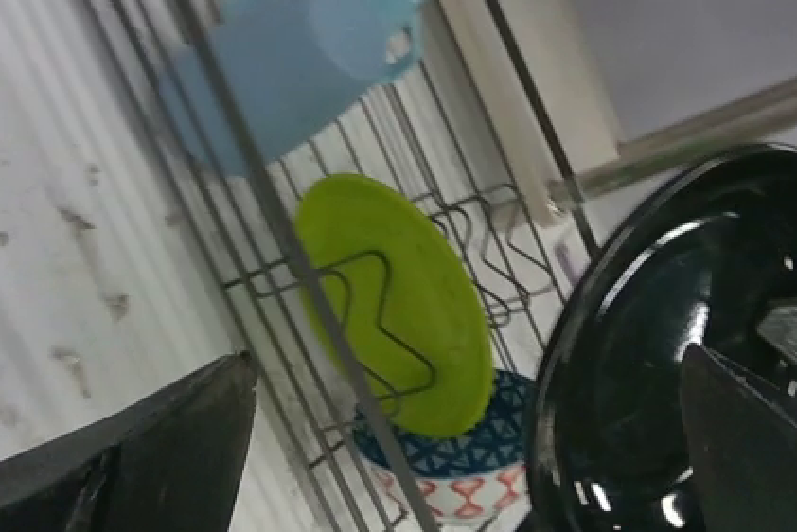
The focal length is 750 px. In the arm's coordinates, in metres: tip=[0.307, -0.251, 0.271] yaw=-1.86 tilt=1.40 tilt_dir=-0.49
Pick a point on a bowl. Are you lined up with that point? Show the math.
Bowl: at (472, 472)
Spot straight below the gripper: (0, 491)
Gap right in the picture ≈ 0.179 m
Gap up in the picture ≈ 0.018 m
Picture right, in the arm's axes = (cos(yaw), sin(yaw)) = (cos(-1.86), sin(-1.86)) = (-0.285, -0.958)
Picture up, in the arm's axes = (-sin(yaw), cos(yaw)) = (0.958, -0.285)
Move = gap right × picture right + gap up × picture up = 0.179 × (-0.285, -0.958) + 0.018 × (0.958, -0.285) = (-0.034, -0.177) m
Goal = tip + move = (0.307, -0.251) + (-0.034, -0.177) = (0.273, -0.428) m
Length of the move = √((-0.034)² + (-0.177)²) = 0.180 m
Lined up (within 0.02 m)? 0.180 ≥ 0.02, so no
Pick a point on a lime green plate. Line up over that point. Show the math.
Lime green plate: at (351, 216)
Spot straight below the gripper: (0, 491)
Gap right in the picture ≈ 0.108 m
Gap up in the picture ≈ 0.144 m
Picture right, in the arm's axes = (cos(yaw), sin(yaw)) = (cos(-1.86), sin(-1.86)) = (-0.285, -0.958)
Picture up, in the arm's axes = (-sin(yaw), cos(yaw)) = (0.958, -0.285)
Move = gap right × picture right + gap up × picture up = 0.108 × (-0.285, -0.958) + 0.144 × (0.958, -0.285) = (0.107, -0.145) m
Goal = tip + move = (0.307, -0.251) + (0.107, -0.145) = (0.414, -0.396) m
Length of the move = √(0.107² + (-0.145)²) = 0.180 m
Lined up before moving (within 0.02 m)? 0.180 ≥ 0.02, so no
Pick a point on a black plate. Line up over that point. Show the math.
Black plate: at (750, 230)
Spot straight below the gripper: (0, 491)
Gap right in the picture ≈ 0.118 m
Gap up in the picture ≈ 0.069 m
Picture right, in the arm's axes = (cos(yaw), sin(yaw)) = (cos(-1.86), sin(-1.86)) = (-0.285, -0.958)
Picture up, in the arm's axes = (-sin(yaw), cos(yaw)) = (0.958, -0.285)
Move = gap right × picture right + gap up × picture up = 0.118 × (-0.285, -0.958) + 0.069 × (0.958, -0.285) = (0.032, -0.133) m
Goal = tip + move = (0.307, -0.251) + (0.032, -0.133) = (0.339, -0.384) m
Length of the move = √(0.032² + (-0.133)²) = 0.137 m
Lined up before moving (within 0.02 m)? 0.137 ≥ 0.02, so no
